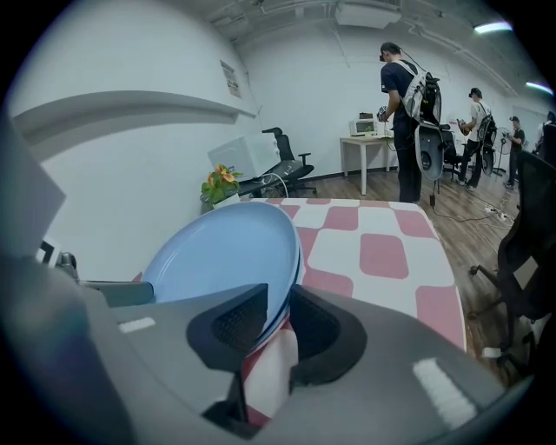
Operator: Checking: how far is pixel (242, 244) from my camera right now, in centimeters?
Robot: 16.7 cm
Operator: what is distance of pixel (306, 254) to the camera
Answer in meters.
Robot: 0.195 m
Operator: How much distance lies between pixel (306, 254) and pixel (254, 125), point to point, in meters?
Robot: 2.418 m
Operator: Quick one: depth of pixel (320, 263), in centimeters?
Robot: 17.5 cm
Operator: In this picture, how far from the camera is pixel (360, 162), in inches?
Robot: 84.8 in
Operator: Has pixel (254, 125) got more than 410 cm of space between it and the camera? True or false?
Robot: false
